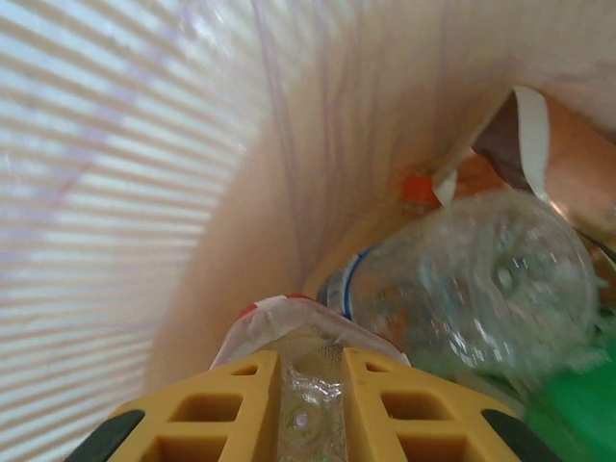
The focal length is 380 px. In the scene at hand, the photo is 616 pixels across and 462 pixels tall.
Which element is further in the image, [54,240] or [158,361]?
[158,361]

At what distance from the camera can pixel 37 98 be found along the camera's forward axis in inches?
2.73

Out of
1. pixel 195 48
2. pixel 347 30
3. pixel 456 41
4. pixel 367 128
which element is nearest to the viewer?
pixel 195 48

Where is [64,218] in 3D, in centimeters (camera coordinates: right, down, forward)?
(-5.7, -0.3, 8.7)

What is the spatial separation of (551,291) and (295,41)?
10.9 centimetres

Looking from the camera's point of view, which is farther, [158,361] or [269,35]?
[158,361]

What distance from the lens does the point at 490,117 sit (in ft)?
0.485

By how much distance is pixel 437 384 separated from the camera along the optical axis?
0.072 metres

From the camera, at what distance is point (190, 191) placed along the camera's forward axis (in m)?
0.110

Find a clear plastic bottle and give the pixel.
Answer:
(308,331)

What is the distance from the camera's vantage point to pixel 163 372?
146 millimetres

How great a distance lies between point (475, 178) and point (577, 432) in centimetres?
9.3

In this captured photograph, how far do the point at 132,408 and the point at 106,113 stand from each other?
5.9 cm

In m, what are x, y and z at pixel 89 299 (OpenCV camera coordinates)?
(-0.061, 0.019, 0.104)

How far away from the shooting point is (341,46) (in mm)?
107

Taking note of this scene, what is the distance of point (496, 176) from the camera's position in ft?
0.485

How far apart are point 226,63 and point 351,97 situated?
0.176 ft

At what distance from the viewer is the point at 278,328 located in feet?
0.309

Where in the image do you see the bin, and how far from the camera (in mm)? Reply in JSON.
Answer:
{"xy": [145, 192], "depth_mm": 100}
